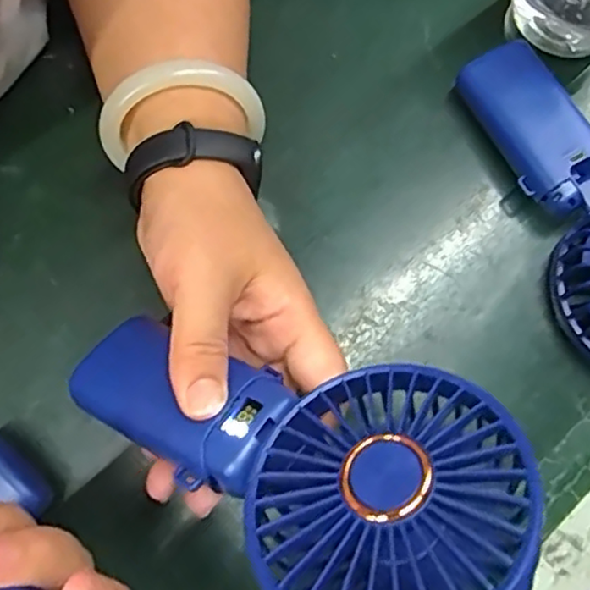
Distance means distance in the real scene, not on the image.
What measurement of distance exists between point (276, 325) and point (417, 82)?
17.3 cm

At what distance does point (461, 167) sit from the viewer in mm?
336

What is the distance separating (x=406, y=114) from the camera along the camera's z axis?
0.342m

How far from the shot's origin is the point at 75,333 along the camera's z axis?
1.078 ft

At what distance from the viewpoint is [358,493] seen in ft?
0.653

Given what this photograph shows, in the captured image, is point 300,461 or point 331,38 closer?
point 300,461

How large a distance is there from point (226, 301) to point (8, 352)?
14.2 cm

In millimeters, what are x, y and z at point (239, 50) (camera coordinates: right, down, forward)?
(-27, -121, 304)

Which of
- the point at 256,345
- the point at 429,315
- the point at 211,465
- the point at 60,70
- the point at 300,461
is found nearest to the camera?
the point at 300,461

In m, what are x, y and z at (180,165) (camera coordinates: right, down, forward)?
(-0.048, -0.055, 0.268)

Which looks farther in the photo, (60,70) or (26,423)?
(60,70)

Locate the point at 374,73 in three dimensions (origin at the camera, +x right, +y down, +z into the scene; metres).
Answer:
(0.045, -0.125, 0.345)

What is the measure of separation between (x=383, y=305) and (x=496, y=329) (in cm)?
5.8

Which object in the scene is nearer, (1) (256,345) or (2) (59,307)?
(1) (256,345)

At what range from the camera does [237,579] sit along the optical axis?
31.5 cm

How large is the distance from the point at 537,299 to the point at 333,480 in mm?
173

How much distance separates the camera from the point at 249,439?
236 millimetres

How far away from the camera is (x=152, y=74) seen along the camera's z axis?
281 mm

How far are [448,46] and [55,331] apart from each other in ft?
0.844

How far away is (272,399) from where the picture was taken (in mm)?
247

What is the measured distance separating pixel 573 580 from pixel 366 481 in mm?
164

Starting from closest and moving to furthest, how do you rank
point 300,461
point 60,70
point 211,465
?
point 300,461, point 211,465, point 60,70

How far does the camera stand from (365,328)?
32.2 cm
